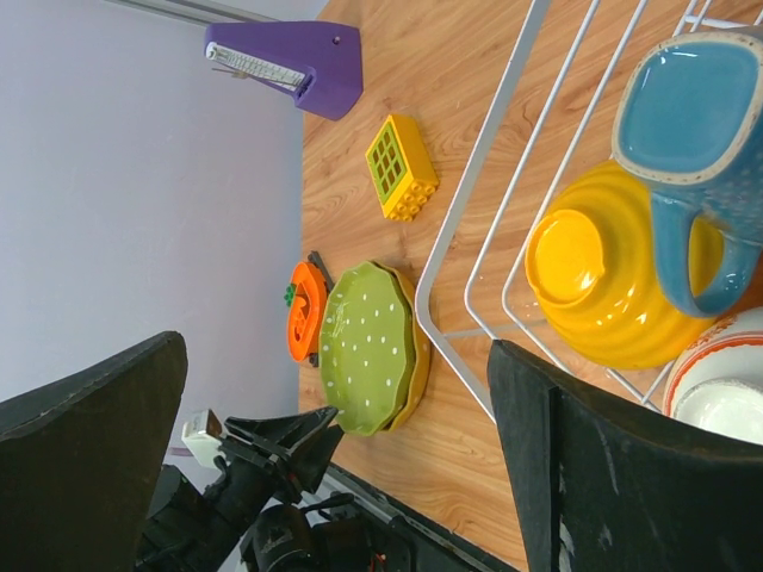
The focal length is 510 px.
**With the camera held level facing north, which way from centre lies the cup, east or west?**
East.

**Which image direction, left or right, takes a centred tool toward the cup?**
Right.

